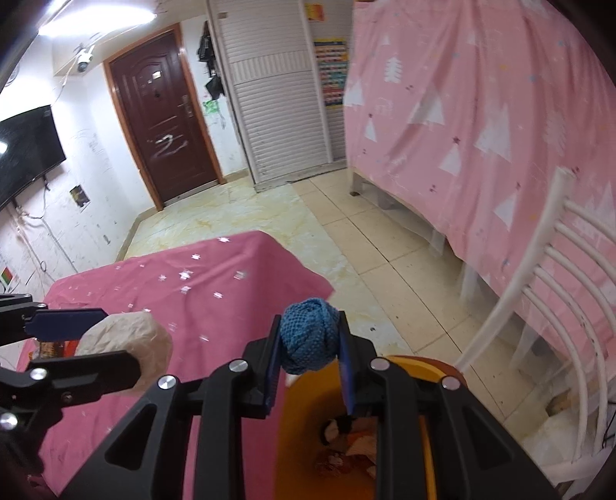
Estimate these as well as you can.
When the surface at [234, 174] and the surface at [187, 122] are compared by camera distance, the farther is the surface at [234, 174].
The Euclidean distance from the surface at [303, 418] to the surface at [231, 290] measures 0.24 m.
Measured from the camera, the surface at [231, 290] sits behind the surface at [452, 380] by 0.15 m.
